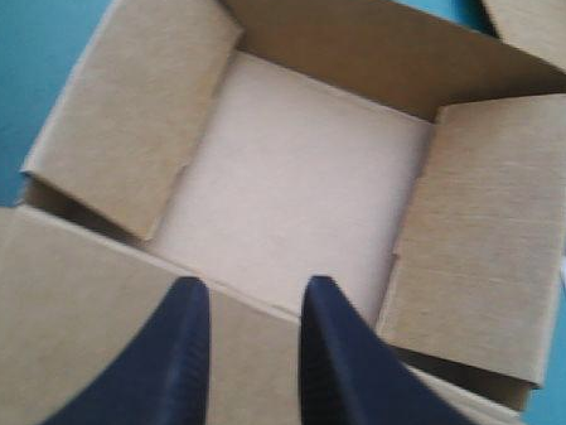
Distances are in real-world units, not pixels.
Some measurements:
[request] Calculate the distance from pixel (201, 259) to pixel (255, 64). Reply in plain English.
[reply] A straight line from pixel (201, 259) to pixel (255, 64) would be 6.1 in long.
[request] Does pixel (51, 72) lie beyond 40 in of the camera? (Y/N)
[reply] N
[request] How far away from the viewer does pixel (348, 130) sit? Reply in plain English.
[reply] Pixel (348, 130) appears at a camera distance of 18.3 in.
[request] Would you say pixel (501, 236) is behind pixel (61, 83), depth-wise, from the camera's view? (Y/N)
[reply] N
